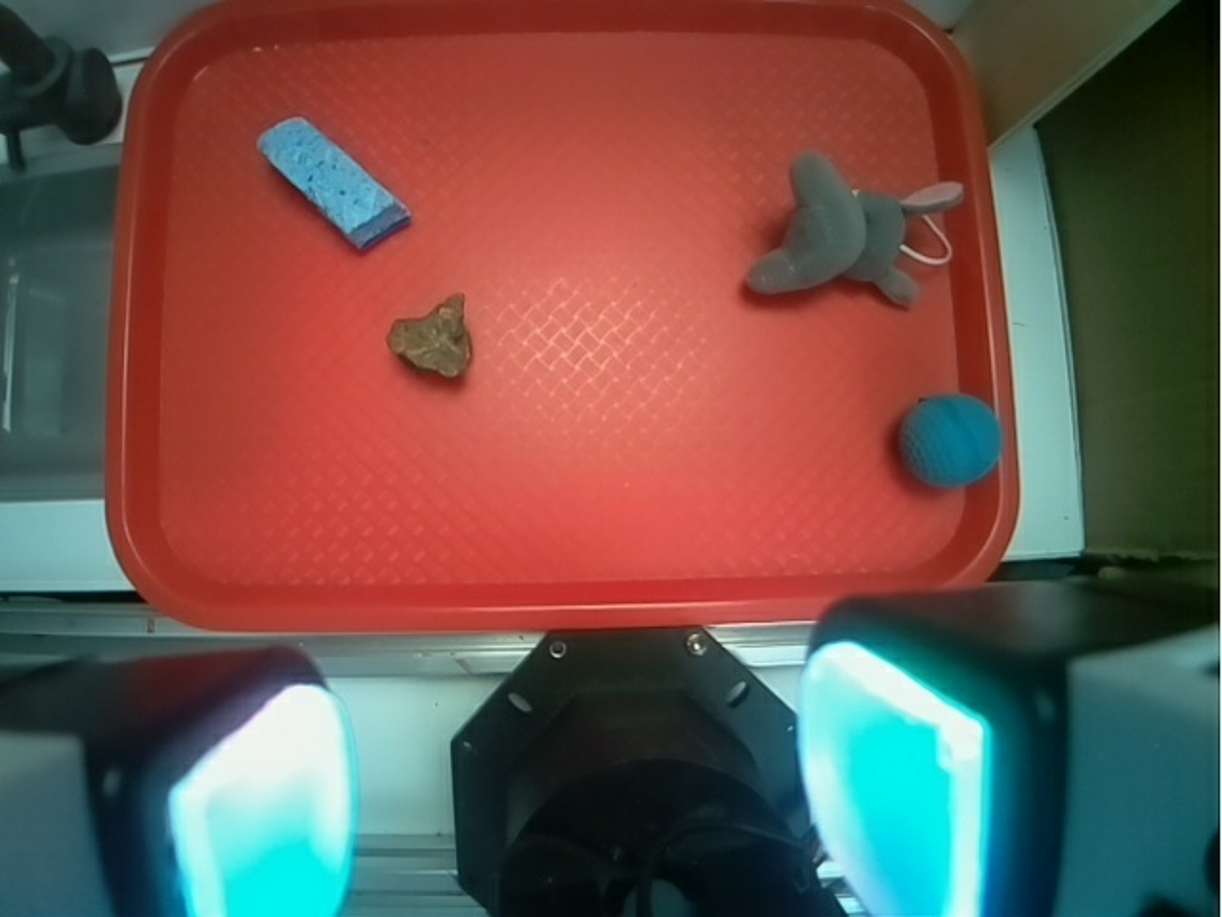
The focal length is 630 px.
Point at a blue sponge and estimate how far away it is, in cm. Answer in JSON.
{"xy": [319, 170], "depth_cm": 26.8}
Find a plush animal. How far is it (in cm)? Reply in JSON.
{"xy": [846, 234], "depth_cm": 25.1}
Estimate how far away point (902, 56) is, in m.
0.297
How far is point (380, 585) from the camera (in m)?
0.281
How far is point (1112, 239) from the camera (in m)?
0.270
